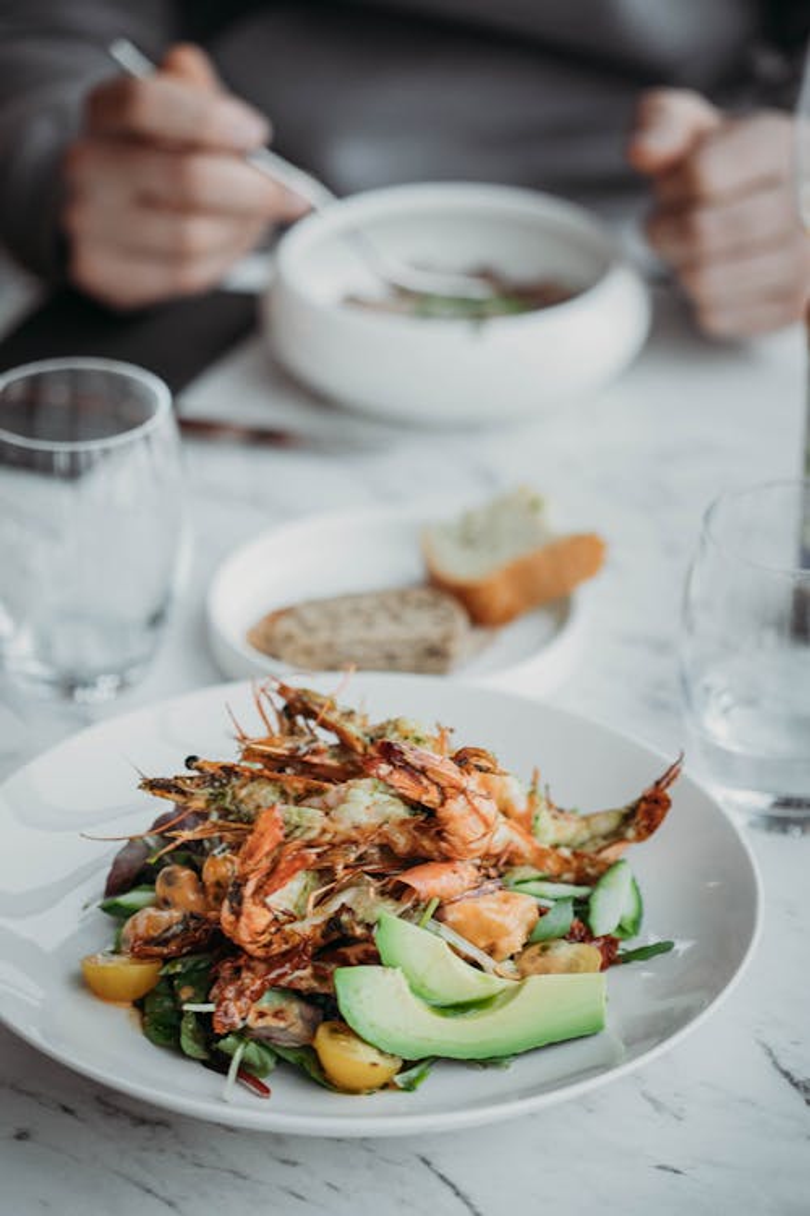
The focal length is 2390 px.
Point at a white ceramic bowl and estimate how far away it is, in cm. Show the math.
Pixel: (452, 346)
Edges: (271, 304), (647, 307)
Size in pixels = √((647 − 271)² + (307 − 304)²) = 376 px
Real size ≈ 18.2 cm
Distance from the camera = focal length × real size / size in pixels = 2390 × 18.2 / 376 = 115.7 cm
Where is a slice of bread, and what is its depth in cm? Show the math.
Pixel: (368, 631)
Edges: (248, 636), (468, 628)
Size in pixels = √((468 − 248)² + (636 − 628)²) = 220 px
Real size ≈ 9.0 cm
Distance from the camera = focal length × real size / size in pixels = 2390 × 9.0 / 220 = 97.8 cm
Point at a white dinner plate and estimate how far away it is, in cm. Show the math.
Pixel: (368, 571)
Edges: (219, 568), (579, 636)
Size in pixels = √((579 − 219)² + (636 − 568)²) = 366 px
Real size ≈ 15.8 cm
Distance from the camera = focal length × real size / size in pixels = 2390 × 15.8 / 366 = 103.2 cm
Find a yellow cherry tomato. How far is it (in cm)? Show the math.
Pixel: (352, 1059)
Edges: (315, 1035), (389, 1080)
Size in pixels = √((389 − 315)² + (1080 − 1035)²) = 87 px
Real size ≈ 2.7 cm
Distance from the camera = focal length × real size / size in pixels = 2390 × 2.7 / 87 = 74.2 cm
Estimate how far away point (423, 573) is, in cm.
104.5
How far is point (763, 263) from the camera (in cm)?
122.4
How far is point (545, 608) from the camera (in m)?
1.018
